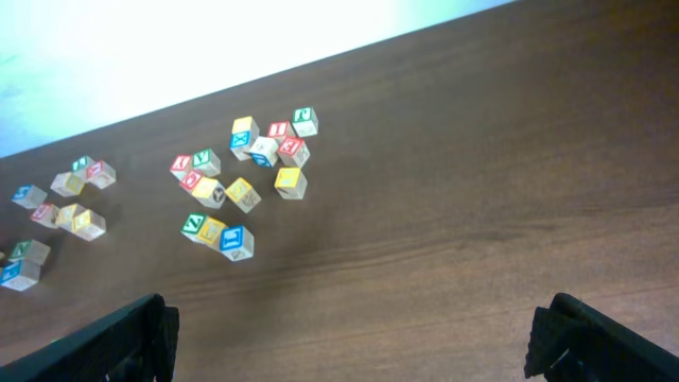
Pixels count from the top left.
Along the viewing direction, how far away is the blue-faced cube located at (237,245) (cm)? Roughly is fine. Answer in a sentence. The picture puts the blue-faced cube located at (237,245) at a depth of 41 cm.
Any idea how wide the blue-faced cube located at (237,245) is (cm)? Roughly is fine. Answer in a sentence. The blue-faced cube located at (237,245) has a width of 4 cm.
